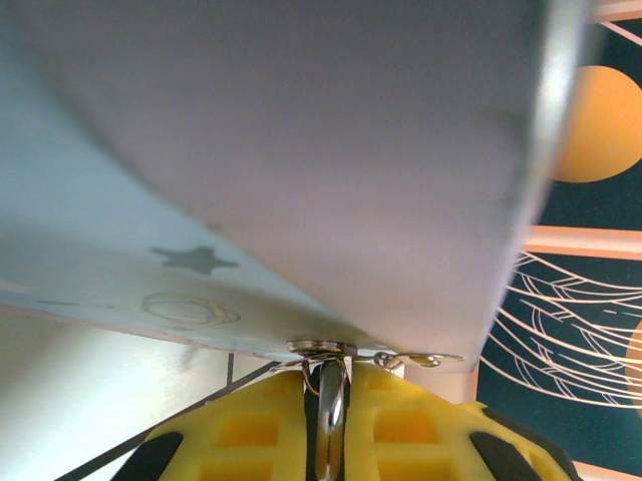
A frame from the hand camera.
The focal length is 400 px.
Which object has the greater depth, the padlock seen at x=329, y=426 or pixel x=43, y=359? Pixel x=43, y=359
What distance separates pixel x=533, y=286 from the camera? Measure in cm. 61.1 cm
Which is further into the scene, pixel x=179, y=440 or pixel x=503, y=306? Pixel x=503, y=306
